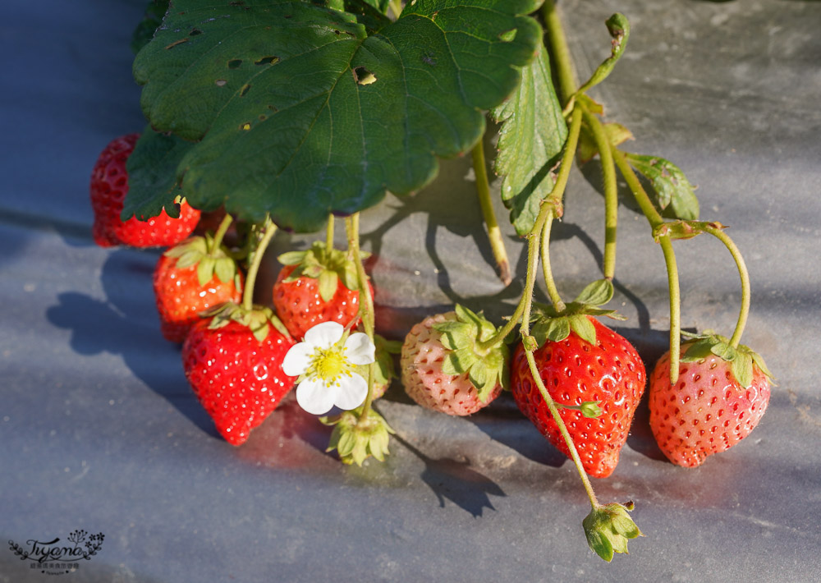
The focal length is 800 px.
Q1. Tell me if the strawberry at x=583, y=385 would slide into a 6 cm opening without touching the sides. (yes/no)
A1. yes

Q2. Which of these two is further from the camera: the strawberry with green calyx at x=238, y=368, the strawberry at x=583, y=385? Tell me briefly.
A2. The strawberry with green calyx is the farther one.

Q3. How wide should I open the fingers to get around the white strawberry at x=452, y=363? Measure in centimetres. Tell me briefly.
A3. My estimate is 2.7 cm.

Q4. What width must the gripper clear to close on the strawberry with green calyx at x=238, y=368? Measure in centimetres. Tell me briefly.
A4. Best guess: 3.1 cm.

